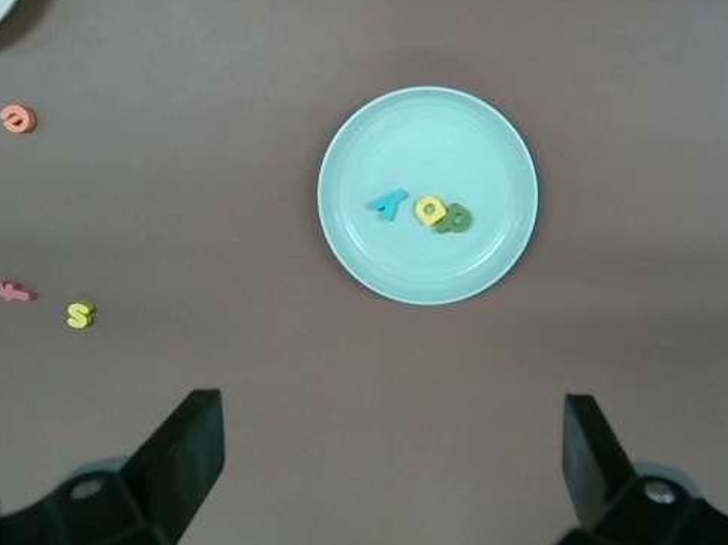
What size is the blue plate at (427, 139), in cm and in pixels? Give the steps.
True span ≈ 19.7 cm
Opposite edges: (318, 196), (537, 196)
Span in the image = 537 - 318 = 219 px
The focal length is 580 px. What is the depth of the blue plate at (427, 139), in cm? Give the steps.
Distance = focal length * true span / span in the image = 580 * 19.7 / 219 = 52.2 cm
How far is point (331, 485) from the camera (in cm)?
58.8
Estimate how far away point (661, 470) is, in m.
0.58
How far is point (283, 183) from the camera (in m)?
0.55
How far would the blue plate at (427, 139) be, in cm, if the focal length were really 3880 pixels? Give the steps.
Distance = focal length * true span / span in the image = 3880 * 19.7 / 219 = 349.0 cm
